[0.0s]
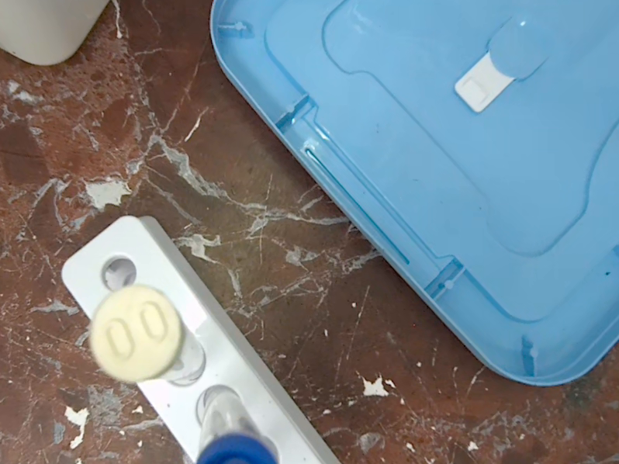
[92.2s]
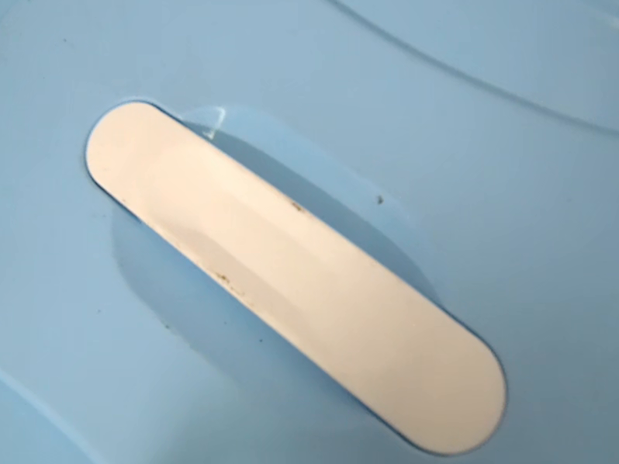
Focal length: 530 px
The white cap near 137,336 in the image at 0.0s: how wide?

1.6 centimeters

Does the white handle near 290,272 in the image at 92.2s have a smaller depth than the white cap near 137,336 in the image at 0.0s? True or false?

false

